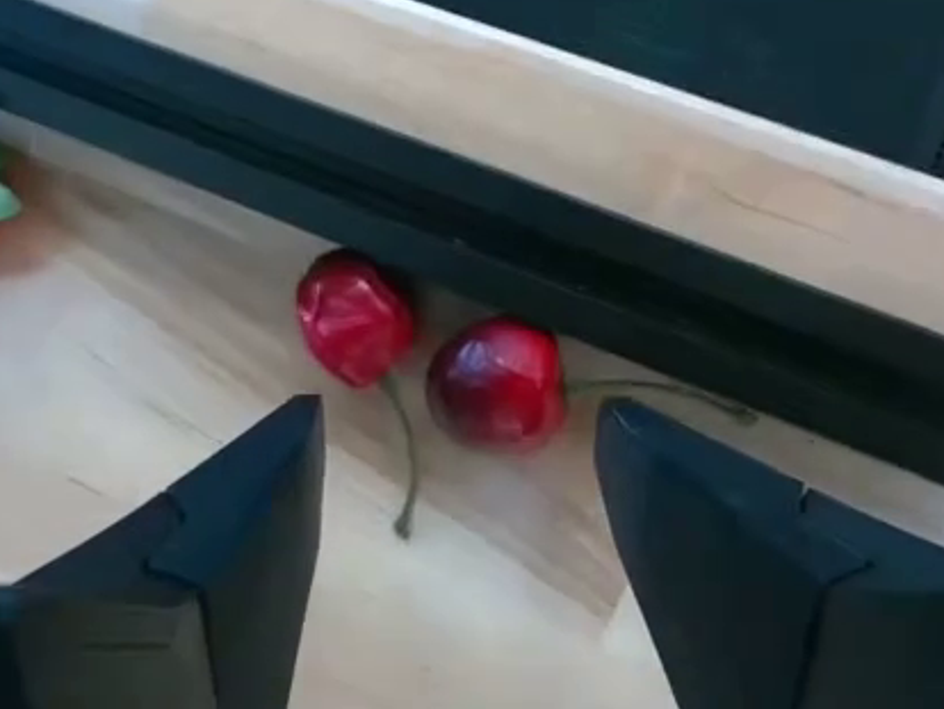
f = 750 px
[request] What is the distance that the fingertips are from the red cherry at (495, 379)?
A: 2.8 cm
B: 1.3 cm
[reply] B
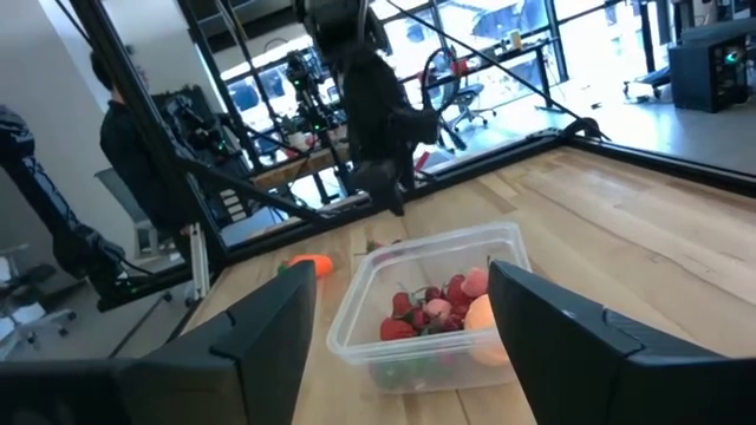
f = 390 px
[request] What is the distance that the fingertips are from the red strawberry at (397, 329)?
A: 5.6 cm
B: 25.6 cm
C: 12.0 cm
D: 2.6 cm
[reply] B
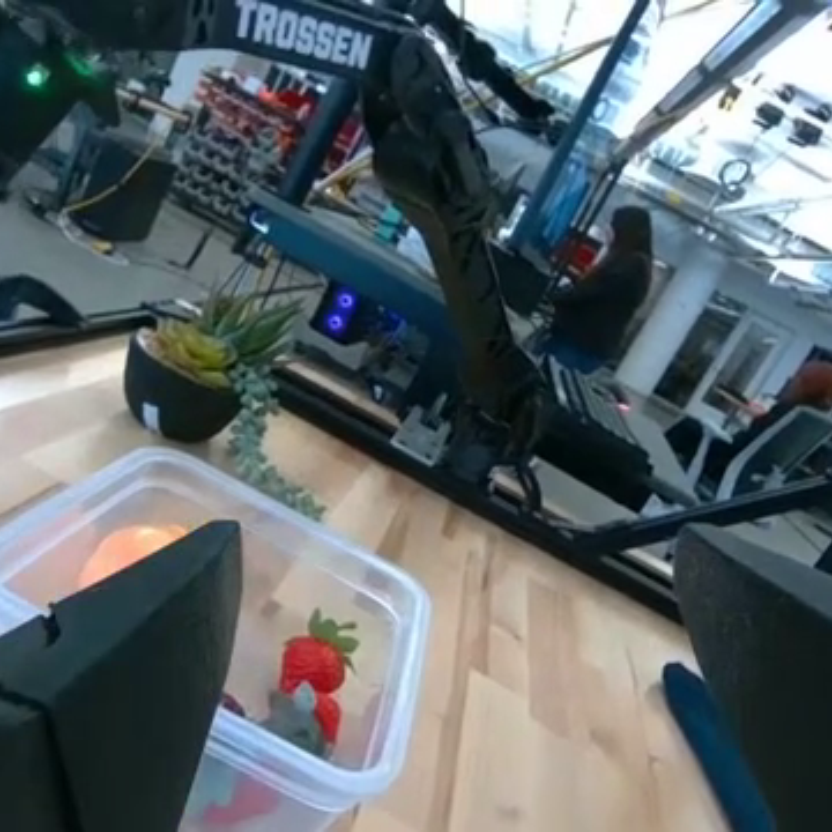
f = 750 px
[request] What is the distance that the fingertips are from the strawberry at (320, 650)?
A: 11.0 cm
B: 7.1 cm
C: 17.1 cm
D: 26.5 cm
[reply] D
